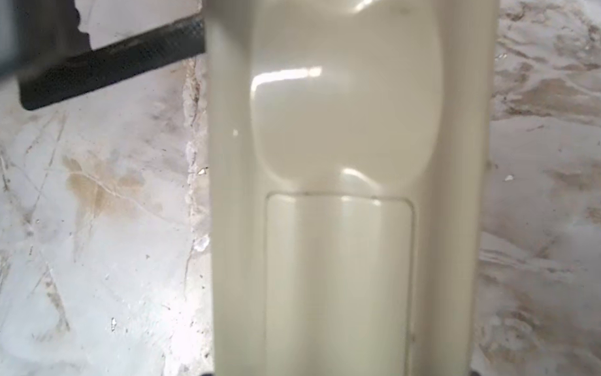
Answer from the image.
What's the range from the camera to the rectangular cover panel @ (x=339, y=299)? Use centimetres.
7.2 cm

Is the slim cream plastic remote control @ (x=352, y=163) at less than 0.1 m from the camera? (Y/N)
Y

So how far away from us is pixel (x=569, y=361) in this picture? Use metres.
0.171 m

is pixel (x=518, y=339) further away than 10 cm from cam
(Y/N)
Y

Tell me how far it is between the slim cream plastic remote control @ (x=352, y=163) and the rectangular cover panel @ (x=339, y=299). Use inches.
0.8 in

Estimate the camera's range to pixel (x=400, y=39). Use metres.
0.063 m

